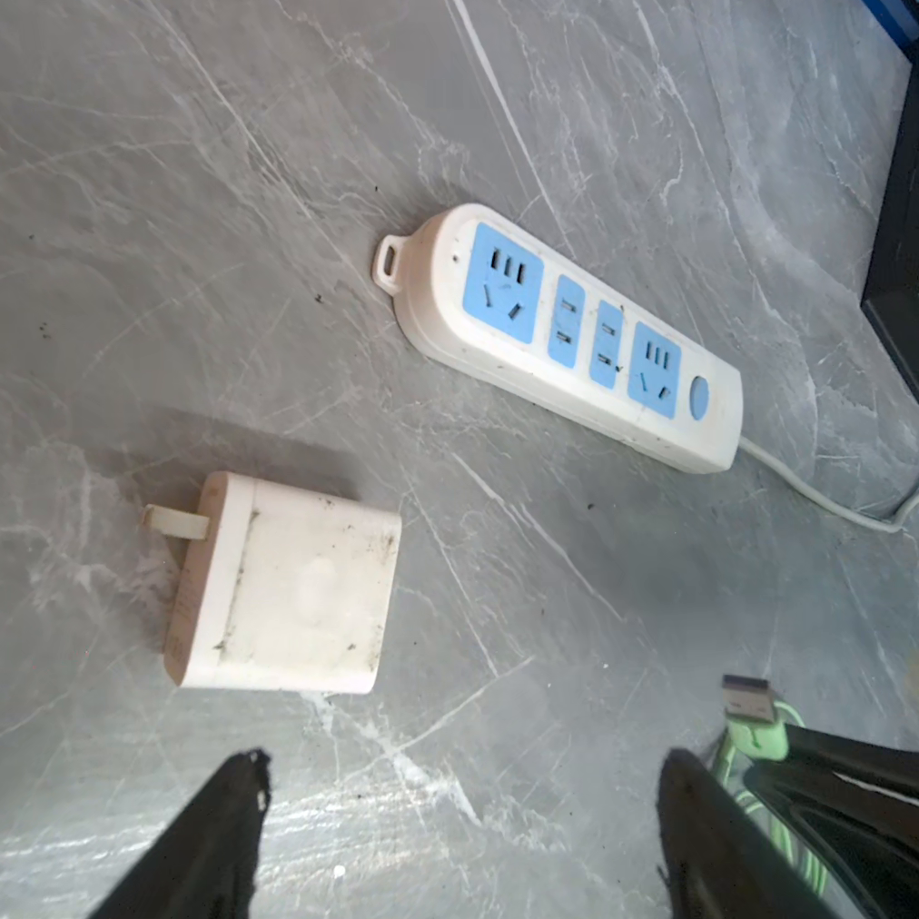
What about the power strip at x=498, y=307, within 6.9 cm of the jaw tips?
no
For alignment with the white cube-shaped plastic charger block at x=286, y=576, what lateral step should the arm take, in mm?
left: 50 mm
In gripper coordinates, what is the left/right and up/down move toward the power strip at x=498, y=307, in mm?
right: 12 mm / up: 27 mm
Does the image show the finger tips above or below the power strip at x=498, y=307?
below
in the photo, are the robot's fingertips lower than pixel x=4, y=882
no
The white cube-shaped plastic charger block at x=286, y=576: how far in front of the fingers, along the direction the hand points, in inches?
~2.9 in
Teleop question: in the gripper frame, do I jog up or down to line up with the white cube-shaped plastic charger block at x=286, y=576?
down
